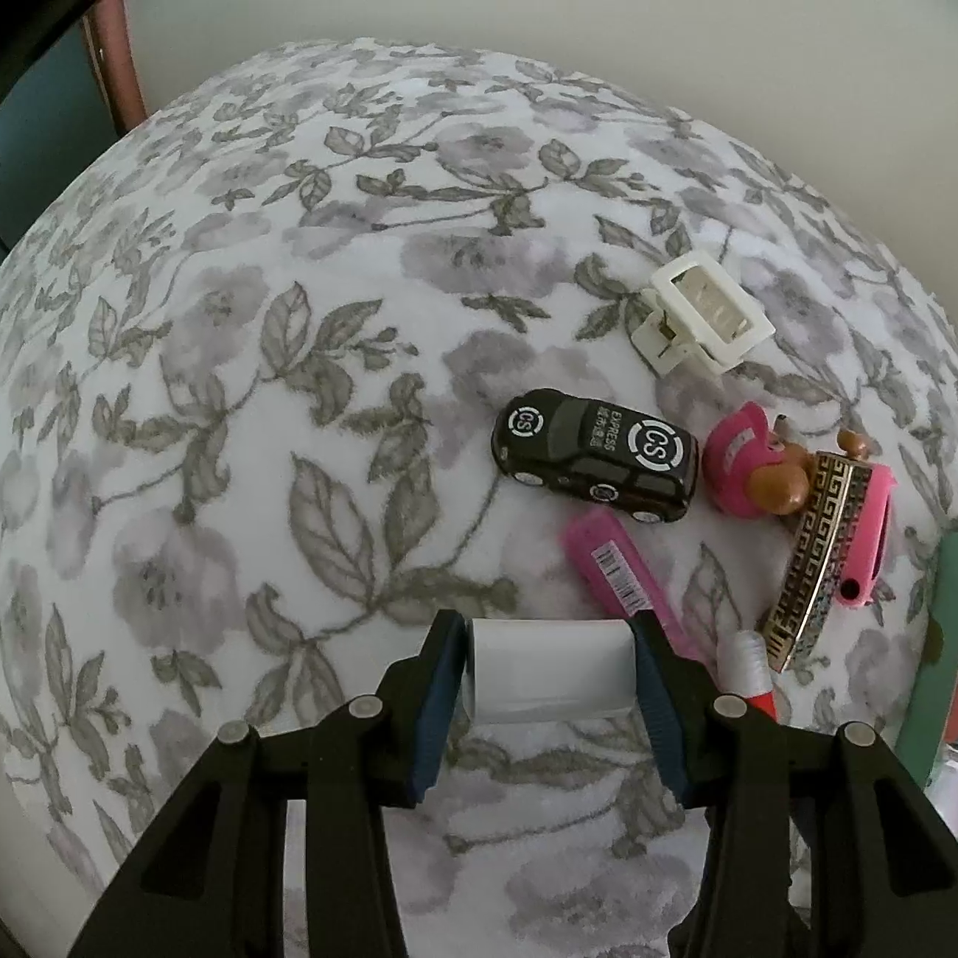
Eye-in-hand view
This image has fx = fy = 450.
**The gripper's maximum opening is 6.9 centimetres. Is the black toy car located at [627, 460] too wide to go between the fingers? Write 1 for yes and 0 for no.**
0

**State which way the black toy car located at [627, 460] must move sideways for it to be horizontally centred in the photo.**
Left.

